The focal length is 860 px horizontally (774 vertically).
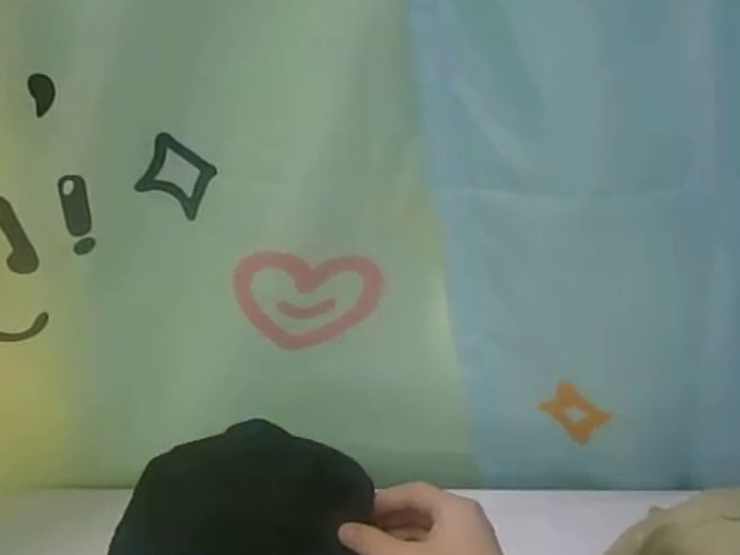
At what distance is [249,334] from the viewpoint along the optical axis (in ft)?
2.486

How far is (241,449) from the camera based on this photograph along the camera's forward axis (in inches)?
22.97

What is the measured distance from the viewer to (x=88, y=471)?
81.0cm

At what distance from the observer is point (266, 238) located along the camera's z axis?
0.703m

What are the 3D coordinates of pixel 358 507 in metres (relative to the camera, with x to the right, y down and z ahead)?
(-0.007, 0.169, 0.561)

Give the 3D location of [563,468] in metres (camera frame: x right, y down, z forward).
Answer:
(0.174, 0.192, 0.757)

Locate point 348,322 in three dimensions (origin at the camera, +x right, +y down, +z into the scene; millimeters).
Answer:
(-18, 43, 733)

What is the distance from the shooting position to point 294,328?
2.401 ft

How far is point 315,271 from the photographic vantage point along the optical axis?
695 mm

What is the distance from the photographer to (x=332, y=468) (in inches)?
22.17

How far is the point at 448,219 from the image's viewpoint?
650mm

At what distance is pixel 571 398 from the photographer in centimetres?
70.7
